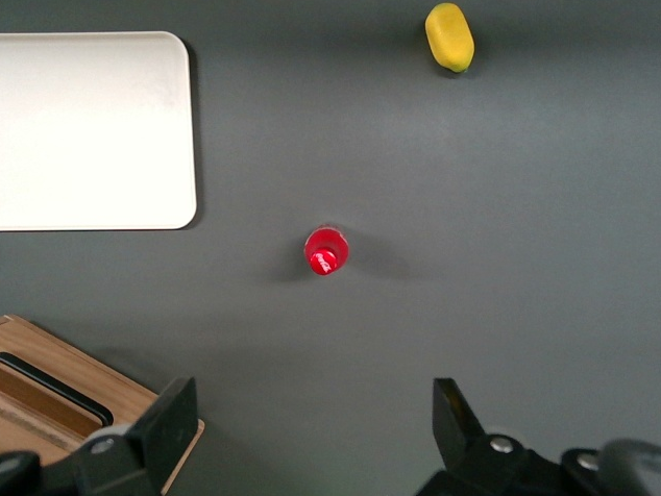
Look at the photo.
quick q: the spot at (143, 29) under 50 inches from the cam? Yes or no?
yes
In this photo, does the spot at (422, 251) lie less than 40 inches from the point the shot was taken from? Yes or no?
yes
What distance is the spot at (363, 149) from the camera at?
22.3 inches
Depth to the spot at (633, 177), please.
22.2 inches
